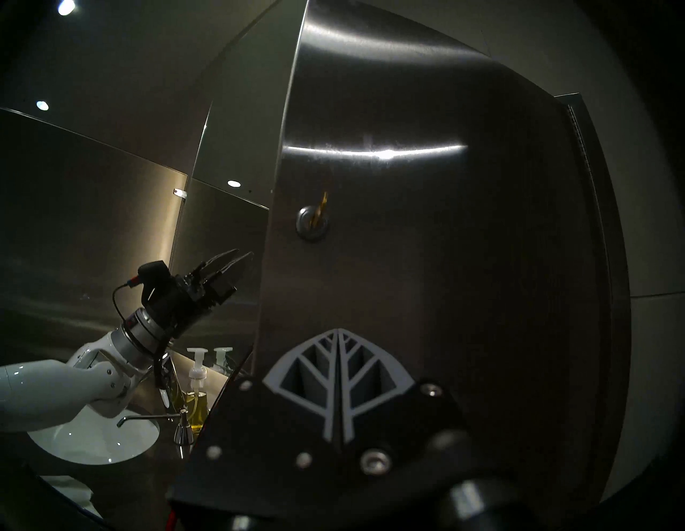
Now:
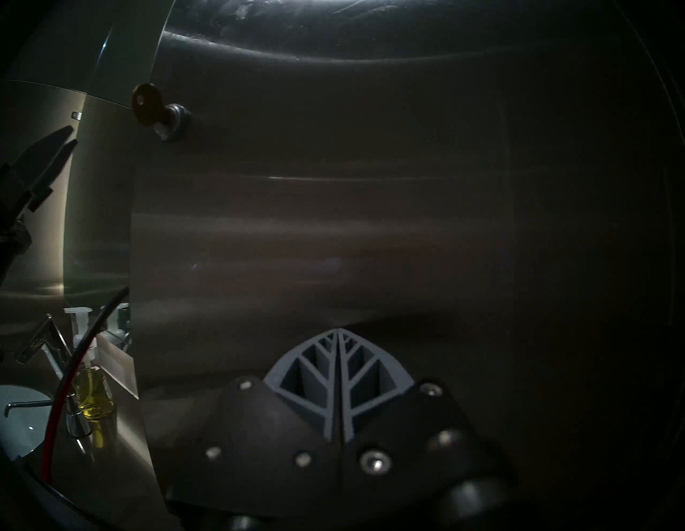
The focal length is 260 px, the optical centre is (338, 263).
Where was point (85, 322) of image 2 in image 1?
[201, 359]
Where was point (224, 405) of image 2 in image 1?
on the gripper
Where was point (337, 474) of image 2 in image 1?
on the gripper
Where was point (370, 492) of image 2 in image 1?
on the gripper
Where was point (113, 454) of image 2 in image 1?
hidden
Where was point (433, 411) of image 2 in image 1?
on the gripper
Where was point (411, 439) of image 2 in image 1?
on the gripper
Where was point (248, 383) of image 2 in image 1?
on the gripper
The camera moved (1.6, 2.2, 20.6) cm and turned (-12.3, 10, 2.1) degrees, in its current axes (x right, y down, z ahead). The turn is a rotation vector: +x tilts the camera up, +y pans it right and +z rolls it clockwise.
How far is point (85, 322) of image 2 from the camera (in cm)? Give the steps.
Match in image 1: (201, 359)
Lens distortion: too large to triangulate
Estimated depth ≈ 38.8 cm
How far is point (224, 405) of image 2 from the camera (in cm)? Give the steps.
Match in image 1: it moves with the camera, so can't triangulate
Estimated depth ≈ 7.2 cm
